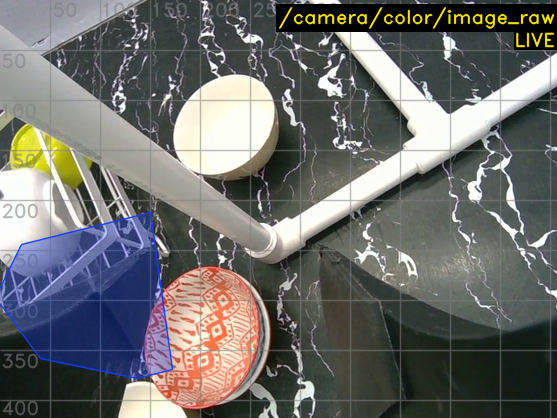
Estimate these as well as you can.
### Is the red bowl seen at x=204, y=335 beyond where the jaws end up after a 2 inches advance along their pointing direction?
yep

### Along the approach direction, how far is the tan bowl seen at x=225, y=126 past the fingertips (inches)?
10.4

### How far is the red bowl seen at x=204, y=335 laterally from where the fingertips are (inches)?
left 1.7

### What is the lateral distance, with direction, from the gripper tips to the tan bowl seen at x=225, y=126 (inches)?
left 0.9

